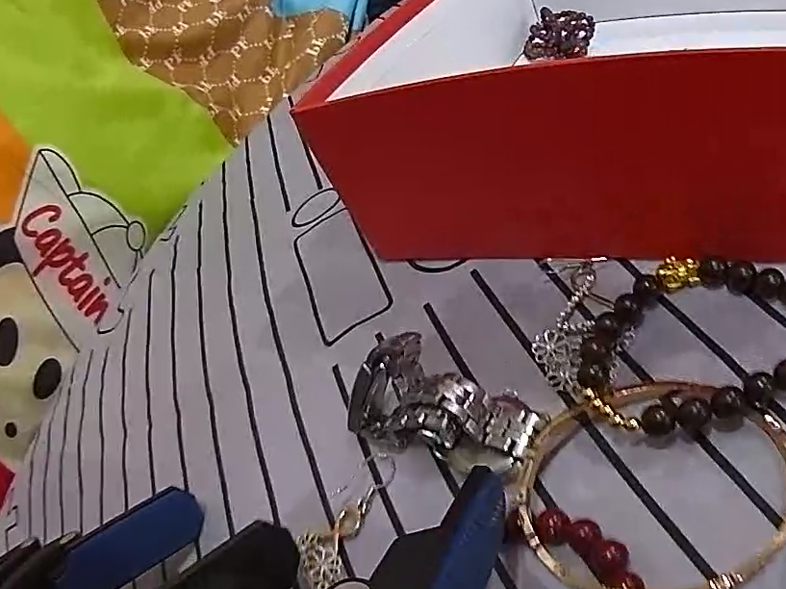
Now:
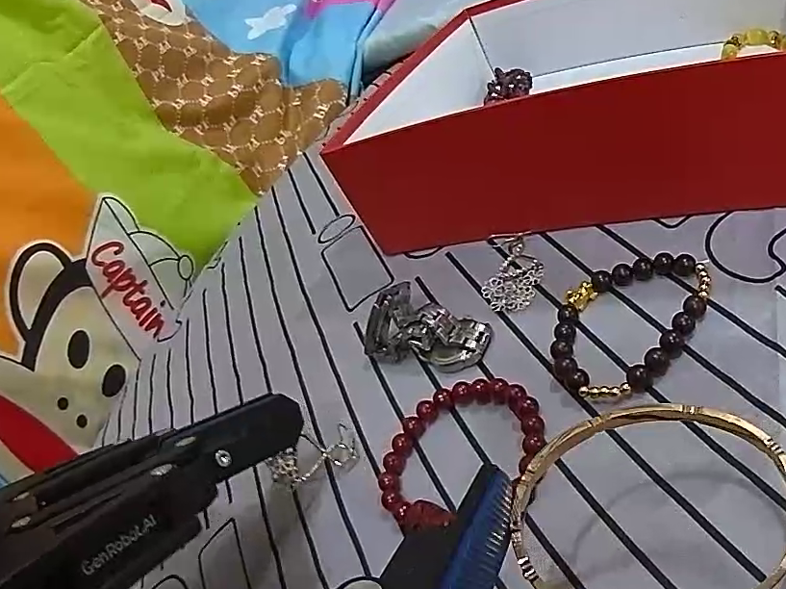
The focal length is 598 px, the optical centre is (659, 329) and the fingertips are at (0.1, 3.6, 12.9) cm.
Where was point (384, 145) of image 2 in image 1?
[384, 105]
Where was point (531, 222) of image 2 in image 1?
[608, 243]
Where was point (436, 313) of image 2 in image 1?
[463, 391]
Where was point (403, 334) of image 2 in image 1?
[410, 416]
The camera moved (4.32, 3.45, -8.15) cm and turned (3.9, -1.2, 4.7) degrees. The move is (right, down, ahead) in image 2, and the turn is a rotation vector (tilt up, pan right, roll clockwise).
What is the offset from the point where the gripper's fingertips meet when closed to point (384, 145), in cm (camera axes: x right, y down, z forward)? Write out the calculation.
In image 1: (384, 105)
Lens distortion: too large to triangulate
Depth by eye ≈ 22.6 cm
Right of the camera ≈ -11.7 cm
Down from the camera ≈ -7.8 cm
Offset = (right, down, depth) - fingertips = (-11.7, -7.8, 22.6) - (0.1, 3.6, 12.9) = (-11.8, -11.4, 9.7) cm
If I closed now, would that point be between the fingertips? no
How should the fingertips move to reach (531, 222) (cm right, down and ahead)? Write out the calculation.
In image 1: (608, 243)
Lens distortion: small
With the camera's turn undone = (608, 243) rotated by (-3.9, 1.2, -4.7) degrees = (616, 288)
Shift in x = 616 - 531 = 85 px
Pixels from centre = 616 - 659 = -43 px
Depth = (focal length · move right - pixels from centre · move ahead) / shift = (598 · 4.32 - (-43) · (-8.15)) / 85 = (2583.36 - 350.45) / 85 = 2232.91 / 85 = 26.3 cm
Right of the camera ≈ -5.8 cm
Down from the camera ≈ -4.8 cm
Offset = (right, down, depth) - fingertips = (-5.8, -4.8, 26.3) - (0.1, 3.6, 12.9) = (-5.9, -8.4, 13.4) cm
If I closed now, would that point be between the fingertips? no
